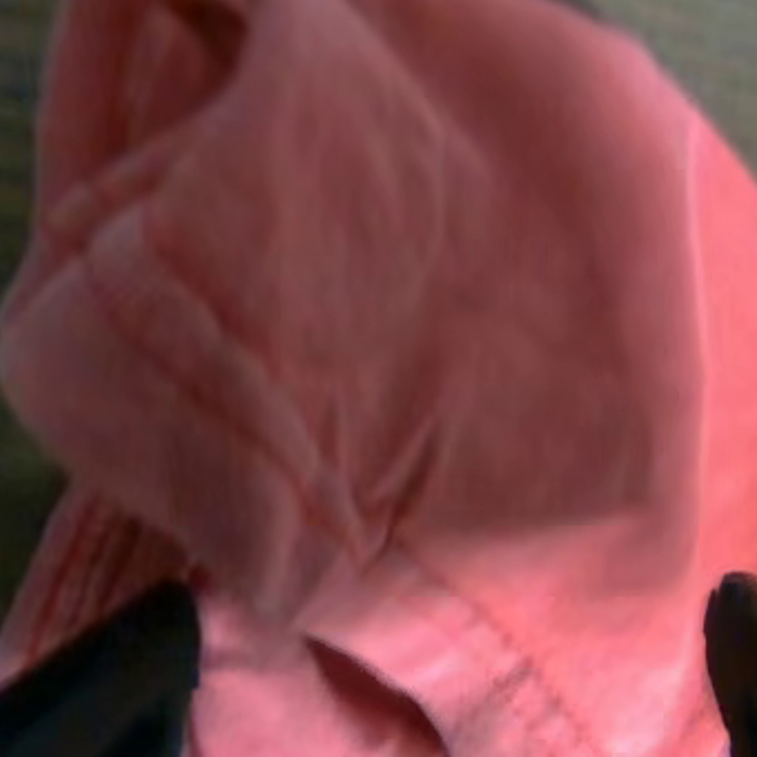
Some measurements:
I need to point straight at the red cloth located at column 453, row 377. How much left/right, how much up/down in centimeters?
right 0.1 cm and up 1.8 cm
